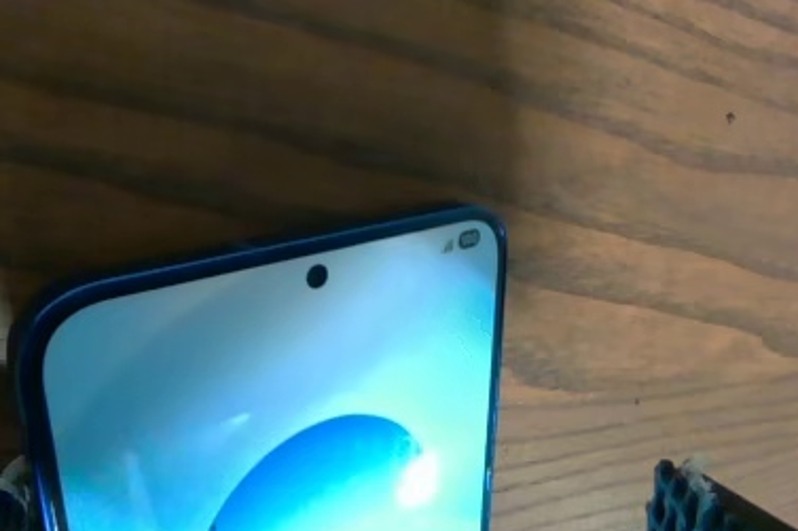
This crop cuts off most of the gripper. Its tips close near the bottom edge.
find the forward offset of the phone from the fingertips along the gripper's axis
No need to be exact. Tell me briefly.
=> Around 1cm to go.
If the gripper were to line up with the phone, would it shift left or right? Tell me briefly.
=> I'm going with left.
